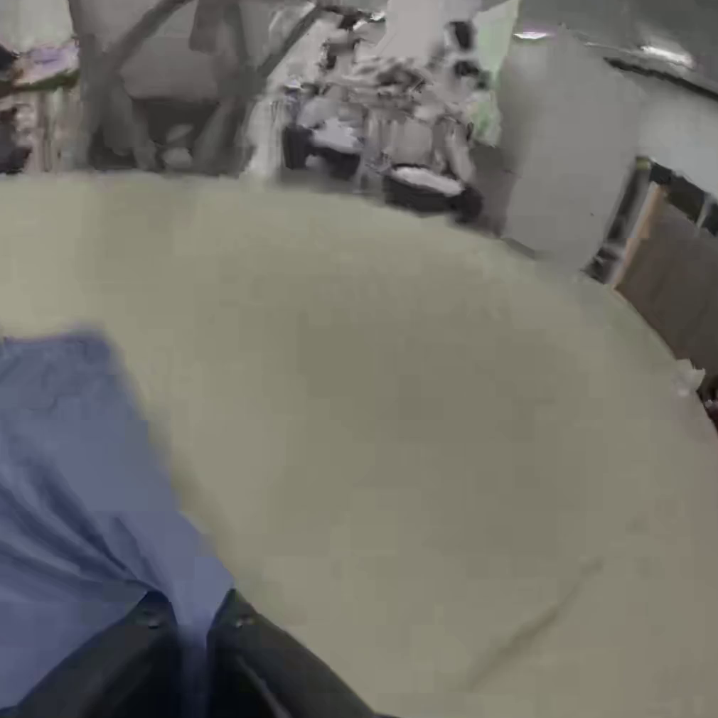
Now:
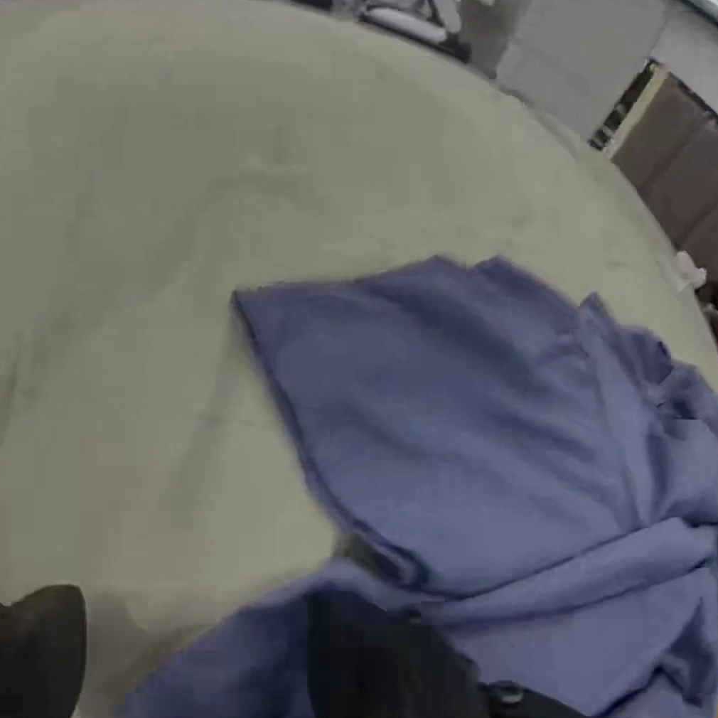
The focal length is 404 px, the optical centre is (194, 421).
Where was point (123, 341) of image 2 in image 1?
[380, 537]
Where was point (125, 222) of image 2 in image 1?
[352, 454]
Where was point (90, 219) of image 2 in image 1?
[330, 450]
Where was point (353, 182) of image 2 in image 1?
[462, 408]
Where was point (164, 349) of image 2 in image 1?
[402, 541]
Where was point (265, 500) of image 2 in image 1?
[466, 619]
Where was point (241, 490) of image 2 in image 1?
[455, 615]
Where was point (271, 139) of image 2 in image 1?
[408, 378]
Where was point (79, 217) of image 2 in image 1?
[322, 448]
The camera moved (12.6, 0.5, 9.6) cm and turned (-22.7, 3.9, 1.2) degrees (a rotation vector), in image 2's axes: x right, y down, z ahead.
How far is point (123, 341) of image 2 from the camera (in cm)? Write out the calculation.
In image 1: (380, 537)
Lens distortion: too large to triangulate
Depth ≈ 14.7 cm
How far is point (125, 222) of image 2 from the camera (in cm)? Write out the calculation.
In image 1: (352, 454)
Lens distortion: too large to triangulate
Depth ≈ 17.2 cm
